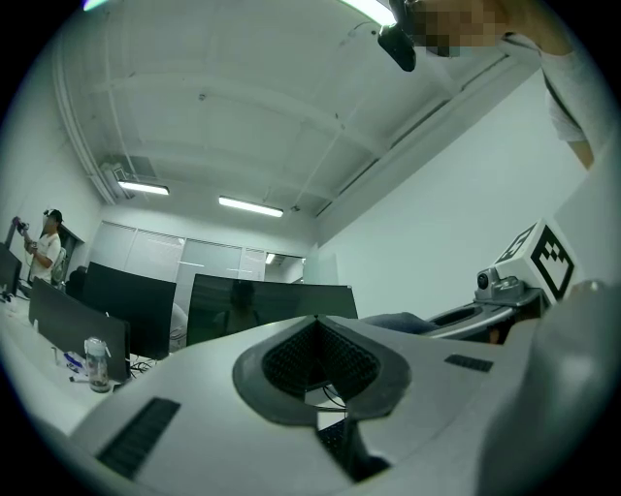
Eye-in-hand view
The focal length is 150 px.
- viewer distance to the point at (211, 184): 2.8 metres
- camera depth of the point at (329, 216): 3.7 metres
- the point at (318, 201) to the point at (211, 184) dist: 2.6 metres
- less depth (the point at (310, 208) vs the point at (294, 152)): The point at (294, 152)
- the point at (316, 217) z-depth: 4.1 metres
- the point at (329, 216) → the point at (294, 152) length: 1.8 metres
